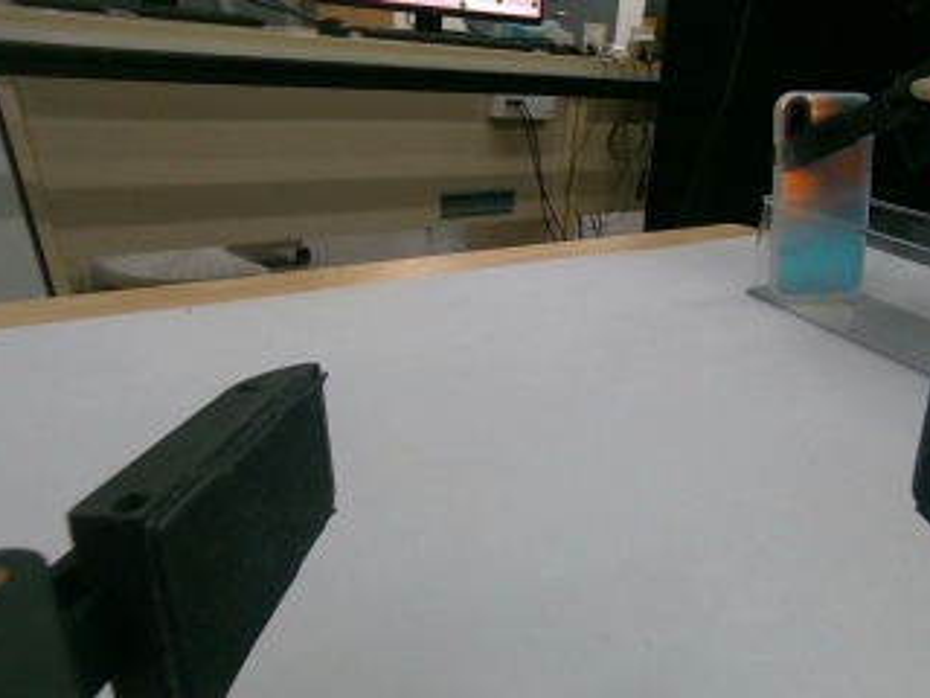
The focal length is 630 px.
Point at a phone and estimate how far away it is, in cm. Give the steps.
Position in the image: (821, 193)
Opposite edges: (819, 91), (819, 295)
Size in the image = 295 − 91 = 204 px
Actual size ≈ 14.0 cm
Depth = focal length × actual size ÷ size in the image = 630 × 14.0 ÷ 204 = 43.2 cm
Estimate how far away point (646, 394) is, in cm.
33.1
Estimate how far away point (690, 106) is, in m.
1.418
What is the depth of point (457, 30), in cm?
181.8
